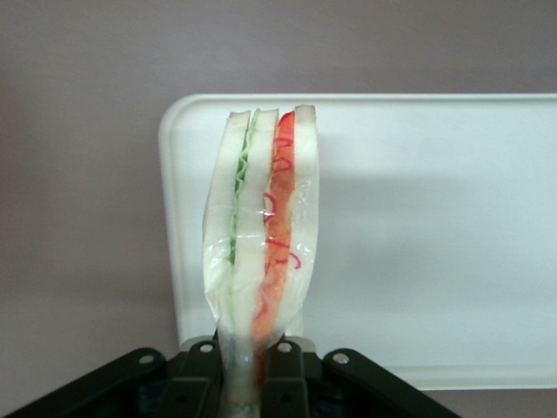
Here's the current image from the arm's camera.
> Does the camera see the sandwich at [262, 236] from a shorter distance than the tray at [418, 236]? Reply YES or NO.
YES
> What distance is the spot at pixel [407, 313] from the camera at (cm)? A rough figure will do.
31
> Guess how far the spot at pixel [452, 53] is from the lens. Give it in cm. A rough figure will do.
25
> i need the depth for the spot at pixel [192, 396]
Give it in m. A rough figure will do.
0.09
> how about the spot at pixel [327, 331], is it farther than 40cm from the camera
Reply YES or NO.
NO
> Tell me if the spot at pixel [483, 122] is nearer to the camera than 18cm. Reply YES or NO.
NO
